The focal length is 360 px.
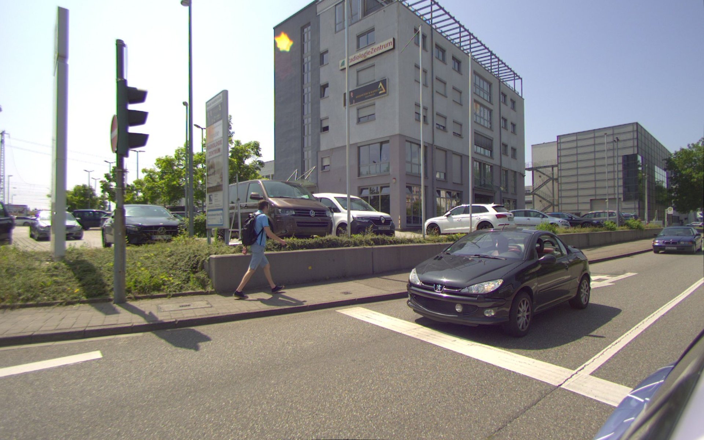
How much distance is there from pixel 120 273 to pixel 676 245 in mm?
23786

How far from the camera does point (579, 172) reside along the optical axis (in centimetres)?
5877

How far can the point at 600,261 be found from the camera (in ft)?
47.8

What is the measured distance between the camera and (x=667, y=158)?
57770 millimetres

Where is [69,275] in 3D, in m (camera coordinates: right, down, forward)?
(-4.74, 0.97, 6.21)

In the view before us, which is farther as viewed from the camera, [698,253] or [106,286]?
[698,253]

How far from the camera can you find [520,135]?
149 ft

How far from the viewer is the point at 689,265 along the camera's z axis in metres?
12.9

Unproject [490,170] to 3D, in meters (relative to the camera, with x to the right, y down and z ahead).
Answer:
(15.09, -4.57, 38.24)

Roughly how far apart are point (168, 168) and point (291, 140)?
11499 mm

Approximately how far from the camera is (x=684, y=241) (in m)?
18.1

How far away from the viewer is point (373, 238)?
1003 centimetres

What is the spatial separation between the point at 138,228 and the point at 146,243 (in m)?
1.31

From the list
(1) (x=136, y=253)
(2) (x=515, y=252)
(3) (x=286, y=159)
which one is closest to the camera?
(2) (x=515, y=252)

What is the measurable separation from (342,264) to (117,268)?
4602 millimetres

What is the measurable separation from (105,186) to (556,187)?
68966mm

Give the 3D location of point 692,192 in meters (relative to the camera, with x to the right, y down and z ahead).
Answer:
(53.61, -3.48, 56.57)

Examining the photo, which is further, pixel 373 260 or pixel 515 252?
pixel 373 260

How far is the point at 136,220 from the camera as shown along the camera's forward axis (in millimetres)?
10471

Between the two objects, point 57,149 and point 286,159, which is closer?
point 57,149

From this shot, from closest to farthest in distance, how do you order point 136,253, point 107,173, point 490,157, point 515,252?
1. point 515,252
2. point 136,253
3. point 490,157
4. point 107,173

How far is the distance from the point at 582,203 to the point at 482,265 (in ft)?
211

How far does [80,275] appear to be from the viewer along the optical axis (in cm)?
630
